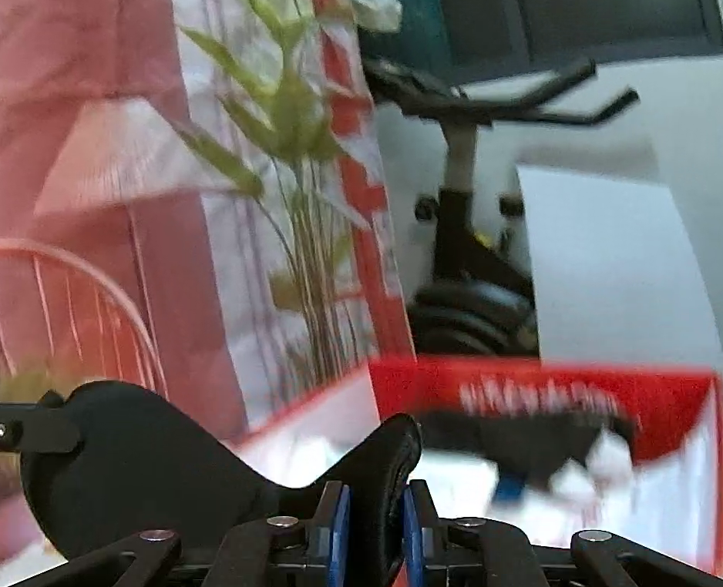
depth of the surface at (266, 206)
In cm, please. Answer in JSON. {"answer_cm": 80.2}
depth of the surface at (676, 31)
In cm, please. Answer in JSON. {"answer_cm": 110.4}
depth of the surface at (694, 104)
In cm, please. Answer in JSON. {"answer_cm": 100.8}
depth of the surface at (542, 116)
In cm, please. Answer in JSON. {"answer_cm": 114.8}
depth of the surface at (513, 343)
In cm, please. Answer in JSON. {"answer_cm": 103.7}
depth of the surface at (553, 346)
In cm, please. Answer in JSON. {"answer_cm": 91.3}
